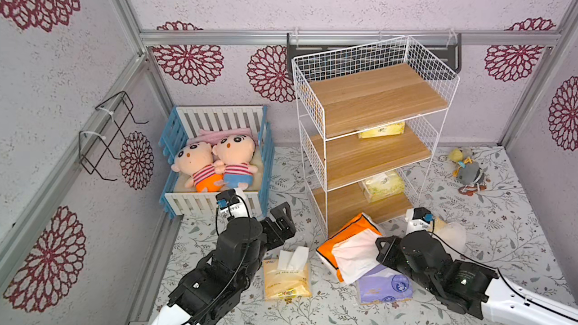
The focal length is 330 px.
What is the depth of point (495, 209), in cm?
106.6
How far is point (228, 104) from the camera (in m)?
1.150
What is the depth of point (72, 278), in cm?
73.3
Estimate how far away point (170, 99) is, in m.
1.100
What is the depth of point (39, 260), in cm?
64.8
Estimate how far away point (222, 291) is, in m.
0.512
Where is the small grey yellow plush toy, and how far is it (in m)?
(468, 172), 1.086 m
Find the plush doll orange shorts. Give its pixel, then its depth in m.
(196, 161), 1.020 m
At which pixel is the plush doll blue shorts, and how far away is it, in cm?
(236, 153), 100.9 cm
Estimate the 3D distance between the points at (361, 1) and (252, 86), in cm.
43.0
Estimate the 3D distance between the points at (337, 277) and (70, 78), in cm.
73.0
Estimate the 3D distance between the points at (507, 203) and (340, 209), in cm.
54.2
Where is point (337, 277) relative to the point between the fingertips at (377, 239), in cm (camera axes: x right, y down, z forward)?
-9.7, 8.3, -2.3
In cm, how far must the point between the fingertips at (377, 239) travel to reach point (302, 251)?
20.0
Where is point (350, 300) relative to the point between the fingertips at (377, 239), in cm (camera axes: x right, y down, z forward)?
-5.9, 17.6, 8.5
